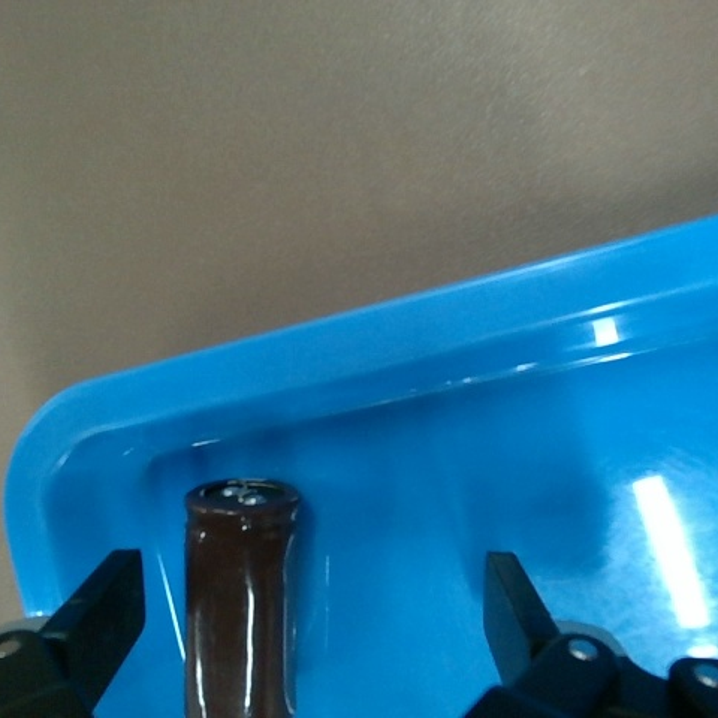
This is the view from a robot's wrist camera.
From where the picture was taken, the dark brown cylindrical capacitor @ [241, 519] is about 13.8 cm away.
To line the gripper up with the dark brown cylindrical capacitor, it needs to move 1.5 cm left.
Looking through the wrist camera, the vertical separation between the gripper's forward line and the dark brown cylindrical capacitor is 2.8 cm up.
